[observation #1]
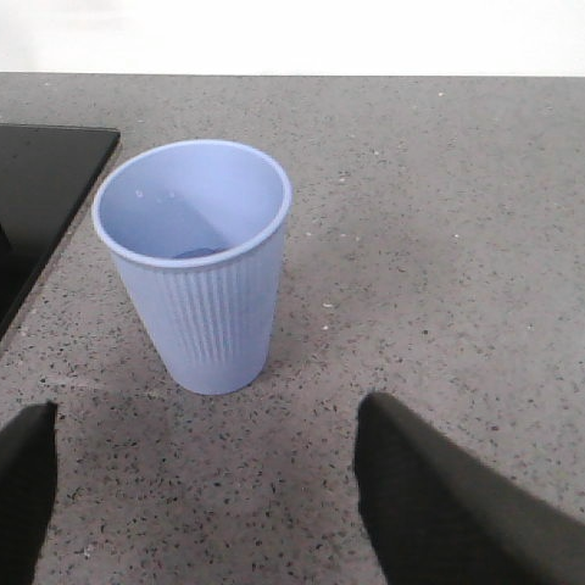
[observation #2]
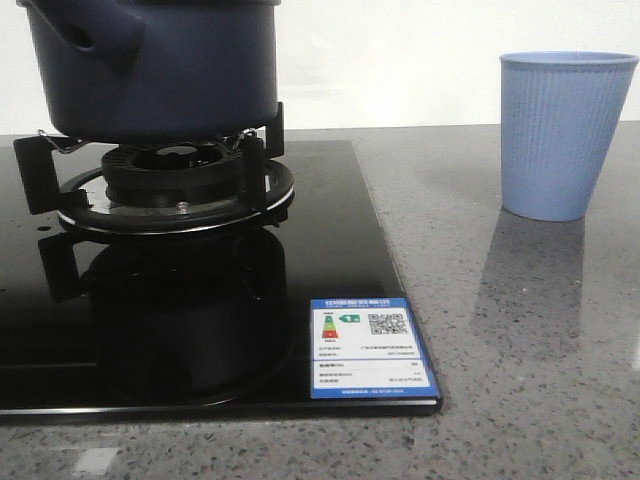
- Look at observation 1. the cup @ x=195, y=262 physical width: 72 millimetres
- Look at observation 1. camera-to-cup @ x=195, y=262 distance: 218 millimetres
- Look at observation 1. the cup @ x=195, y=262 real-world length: 112 millimetres
